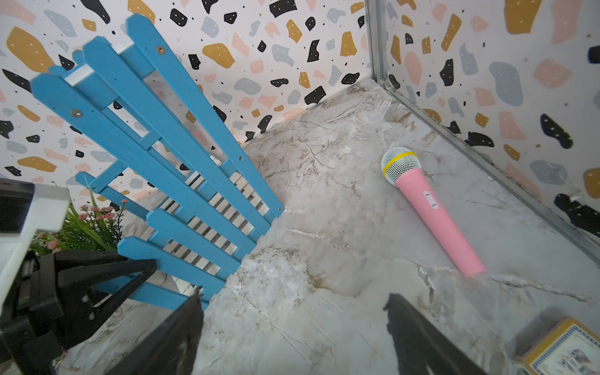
[request] Sideways adjustment for the pink toy microphone?
[reply] 16.9 centimeters right
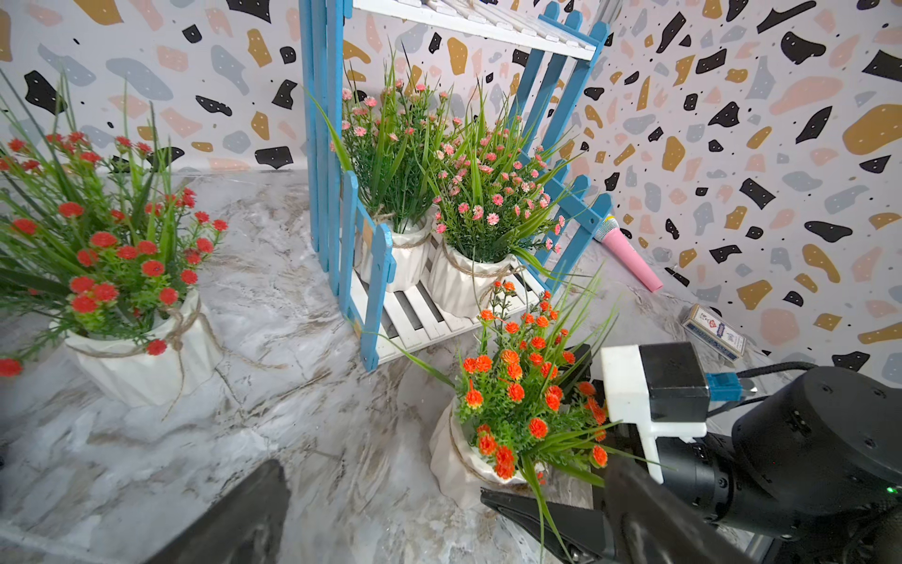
[request] Sideways adjustment for the orange-red plant at (x=517, y=390)?
[reply] 4.3 centimeters right
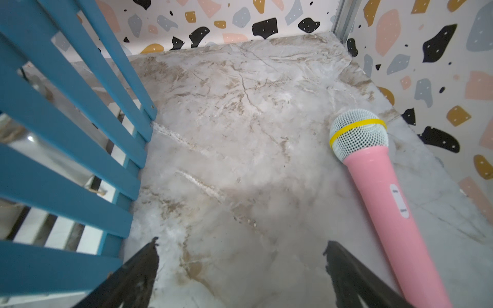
[request] Sideways adjustment for the pink toy microphone at (x=386, y=203)?
[reply] 11.8 centimeters right
